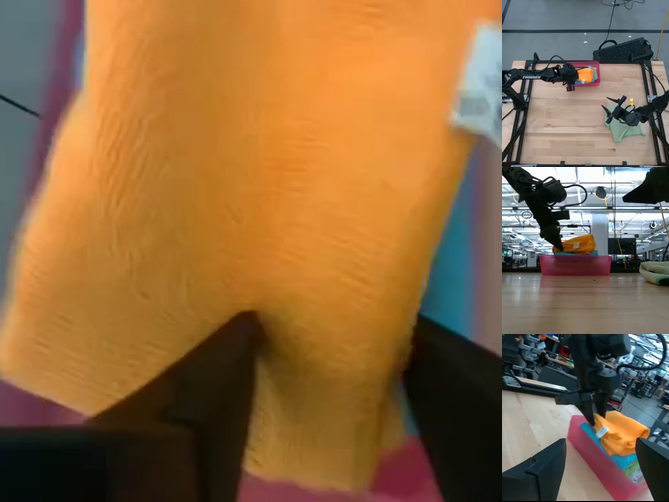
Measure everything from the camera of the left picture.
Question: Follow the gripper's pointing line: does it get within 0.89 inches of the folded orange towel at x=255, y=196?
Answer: nope

